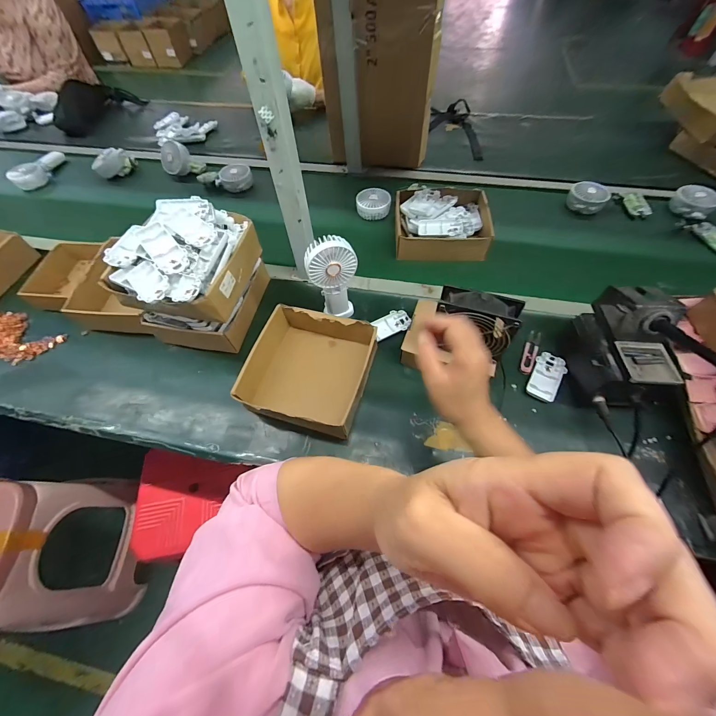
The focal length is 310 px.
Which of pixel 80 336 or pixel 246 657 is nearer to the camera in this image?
pixel 246 657

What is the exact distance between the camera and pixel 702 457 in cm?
45.6

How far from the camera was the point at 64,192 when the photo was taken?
3.284 ft

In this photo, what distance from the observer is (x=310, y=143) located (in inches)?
51.36

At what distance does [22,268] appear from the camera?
0.76 metres

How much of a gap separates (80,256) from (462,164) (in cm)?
112.6

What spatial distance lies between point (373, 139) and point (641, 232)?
0.78 m

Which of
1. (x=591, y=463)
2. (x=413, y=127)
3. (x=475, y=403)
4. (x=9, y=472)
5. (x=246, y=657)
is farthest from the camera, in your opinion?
(x=9, y=472)

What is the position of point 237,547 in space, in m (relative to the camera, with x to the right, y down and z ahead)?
(-0.095, 0.151, 0.244)

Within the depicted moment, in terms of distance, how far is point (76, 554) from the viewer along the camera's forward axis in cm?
102.5

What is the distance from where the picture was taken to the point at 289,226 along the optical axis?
0.57 metres

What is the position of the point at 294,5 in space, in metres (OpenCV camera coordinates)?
(-0.219, -1.210, 1.057)

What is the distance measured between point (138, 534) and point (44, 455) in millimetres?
750

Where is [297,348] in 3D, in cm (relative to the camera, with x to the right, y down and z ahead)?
(-12.1, -2.0, 61.7)

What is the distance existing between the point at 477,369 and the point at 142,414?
583mm

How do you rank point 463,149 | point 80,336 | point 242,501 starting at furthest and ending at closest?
point 463,149
point 80,336
point 242,501

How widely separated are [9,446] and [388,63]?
5.592ft

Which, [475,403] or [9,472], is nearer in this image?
[475,403]

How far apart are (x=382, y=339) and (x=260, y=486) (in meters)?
0.39

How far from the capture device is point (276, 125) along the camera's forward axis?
0.44m

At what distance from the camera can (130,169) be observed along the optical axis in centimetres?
98.1

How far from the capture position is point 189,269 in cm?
50.6

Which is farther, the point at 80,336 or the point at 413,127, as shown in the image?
the point at 413,127
